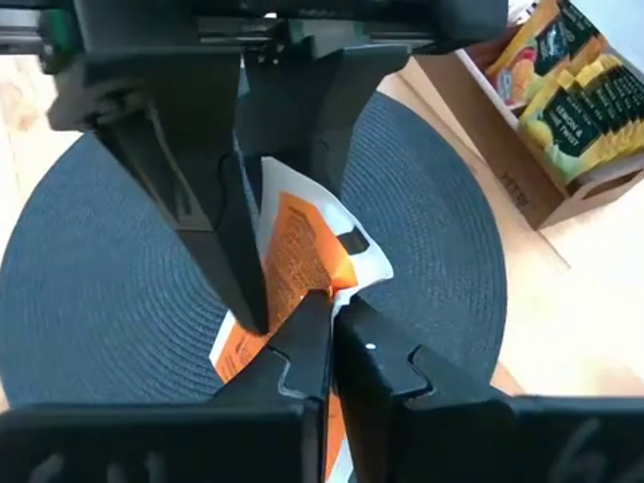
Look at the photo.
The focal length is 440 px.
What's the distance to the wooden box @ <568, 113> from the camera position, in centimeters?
30.0
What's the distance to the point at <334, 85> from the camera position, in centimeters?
11.6
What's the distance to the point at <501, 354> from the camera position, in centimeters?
30.3
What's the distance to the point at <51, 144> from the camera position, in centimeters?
37.9
